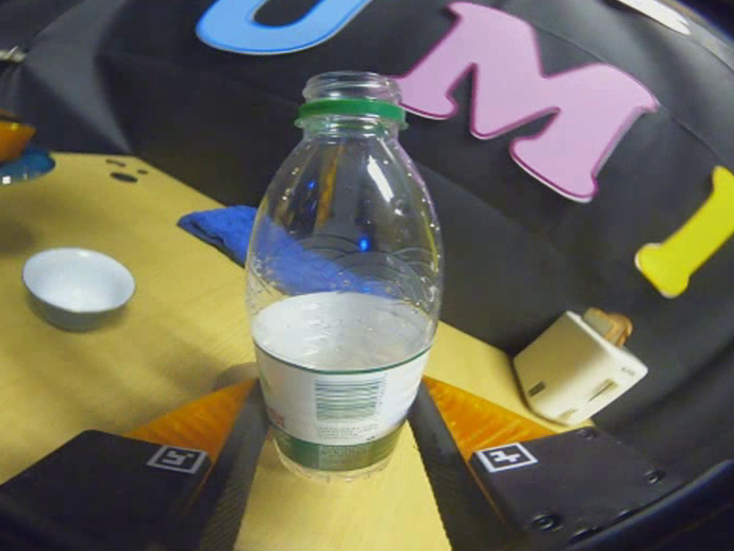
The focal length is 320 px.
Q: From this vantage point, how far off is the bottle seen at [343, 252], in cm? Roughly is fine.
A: 9 centimetres
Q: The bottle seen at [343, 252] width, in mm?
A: 62 millimetres
